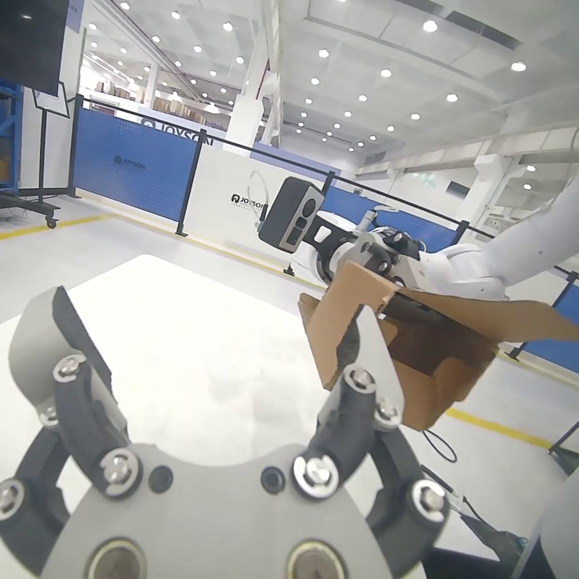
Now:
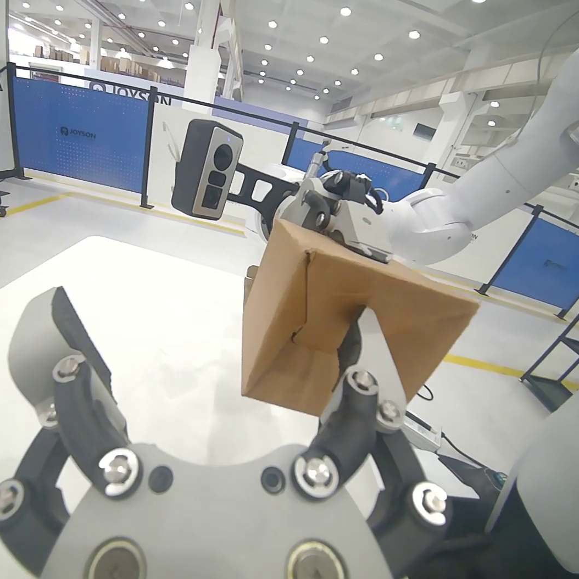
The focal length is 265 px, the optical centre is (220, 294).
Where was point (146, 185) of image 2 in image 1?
[184, 215]
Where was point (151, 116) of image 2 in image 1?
[198, 155]
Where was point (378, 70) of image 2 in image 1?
[414, 128]
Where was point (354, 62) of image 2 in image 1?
[390, 120]
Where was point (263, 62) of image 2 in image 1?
[303, 114]
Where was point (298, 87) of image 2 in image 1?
[334, 138]
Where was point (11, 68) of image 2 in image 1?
[79, 99]
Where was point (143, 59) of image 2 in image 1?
[192, 103]
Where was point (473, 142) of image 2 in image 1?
[507, 203]
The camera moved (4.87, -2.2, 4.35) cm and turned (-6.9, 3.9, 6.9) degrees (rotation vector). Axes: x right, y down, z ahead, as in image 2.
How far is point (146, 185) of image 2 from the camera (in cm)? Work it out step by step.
In image 1: (184, 215)
Lens distortion: small
Without the rotation = (184, 215) rotated by (6.9, -3.9, -6.9) degrees = (152, 184)
Shift in x = 152 - 146 = 6 px, too small to triangulate
Estimated depth: about 292.4 cm
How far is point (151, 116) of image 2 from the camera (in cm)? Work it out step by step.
In image 1: (198, 155)
Lens distortion: small
Without the rotation = (198, 155) rotated by (6.9, -3.9, -6.9) degrees = (157, 115)
Shift in x = 157 - 151 = 6 px, too small to triangulate
Estimated depth: about 255.3 cm
